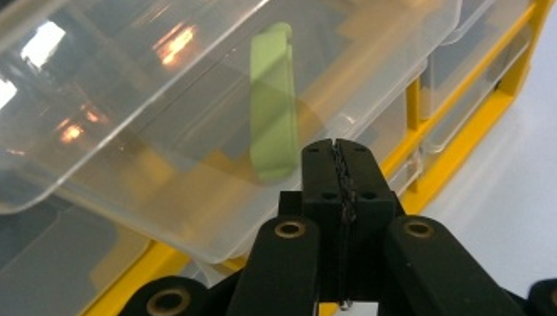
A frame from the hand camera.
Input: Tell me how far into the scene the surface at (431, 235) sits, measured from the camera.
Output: 7.2 centimeters.
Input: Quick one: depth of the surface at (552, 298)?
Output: 5.6 centimeters.
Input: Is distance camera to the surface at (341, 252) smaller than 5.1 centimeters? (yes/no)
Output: No.
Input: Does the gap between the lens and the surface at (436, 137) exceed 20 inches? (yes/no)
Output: No.
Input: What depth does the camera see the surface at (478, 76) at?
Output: 22.5 centimeters.
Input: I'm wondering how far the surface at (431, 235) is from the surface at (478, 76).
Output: 19.3 centimeters.
